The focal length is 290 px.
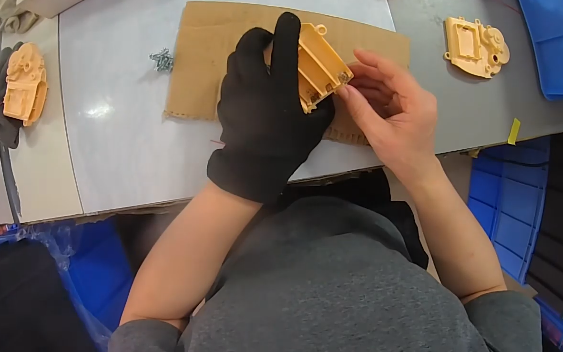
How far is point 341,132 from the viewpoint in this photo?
0.935 ft

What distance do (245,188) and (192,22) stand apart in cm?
18.0

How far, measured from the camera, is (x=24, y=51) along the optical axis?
22.8cm

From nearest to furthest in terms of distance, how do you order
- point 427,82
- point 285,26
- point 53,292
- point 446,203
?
point 285,26 < point 446,203 < point 427,82 < point 53,292

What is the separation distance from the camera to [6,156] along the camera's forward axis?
0.283 metres

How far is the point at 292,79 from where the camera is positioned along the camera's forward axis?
22.0 centimetres

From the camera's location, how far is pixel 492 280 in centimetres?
25.9

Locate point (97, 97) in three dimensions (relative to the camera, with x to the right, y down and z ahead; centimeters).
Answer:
(-20.8, -9.1, 27.8)

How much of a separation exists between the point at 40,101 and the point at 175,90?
190mm

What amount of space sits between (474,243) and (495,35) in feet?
0.818

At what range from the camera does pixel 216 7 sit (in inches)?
10.26

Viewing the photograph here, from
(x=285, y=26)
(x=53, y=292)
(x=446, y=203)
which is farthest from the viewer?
(x=53, y=292)

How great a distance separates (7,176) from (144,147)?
0.257 meters

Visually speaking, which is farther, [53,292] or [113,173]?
[53,292]

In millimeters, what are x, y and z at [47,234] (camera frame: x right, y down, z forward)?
(-420, 106, 395)

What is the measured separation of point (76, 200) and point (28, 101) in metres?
0.141

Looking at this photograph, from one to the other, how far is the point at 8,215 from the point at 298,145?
1.438 feet

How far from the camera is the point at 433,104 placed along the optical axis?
21.3 cm

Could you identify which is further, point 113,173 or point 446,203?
point 113,173

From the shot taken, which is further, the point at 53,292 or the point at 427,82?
the point at 53,292

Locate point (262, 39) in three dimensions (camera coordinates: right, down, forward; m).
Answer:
(-0.014, -0.107, 0.211)

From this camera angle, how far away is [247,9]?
0.262 metres

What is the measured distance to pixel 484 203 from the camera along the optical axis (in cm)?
98.3
